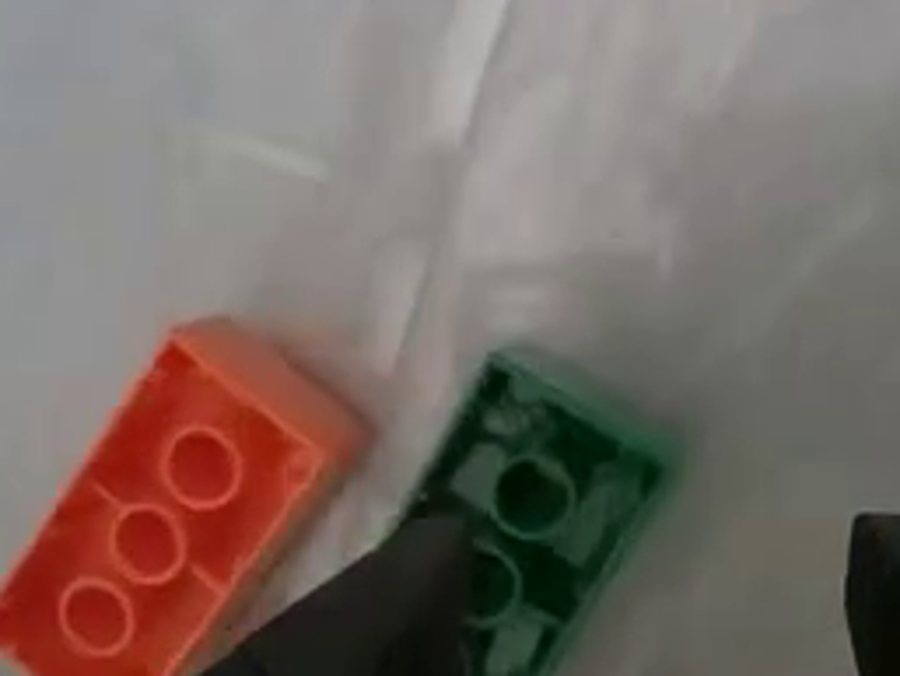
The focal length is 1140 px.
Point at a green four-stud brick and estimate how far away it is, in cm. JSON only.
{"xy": [530, 523], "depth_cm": 16.8}
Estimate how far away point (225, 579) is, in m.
0.180
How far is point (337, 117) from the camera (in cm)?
18.6
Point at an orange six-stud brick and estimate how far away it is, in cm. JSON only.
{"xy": [166, 523], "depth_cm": 18.1}
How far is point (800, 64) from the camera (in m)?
0.172
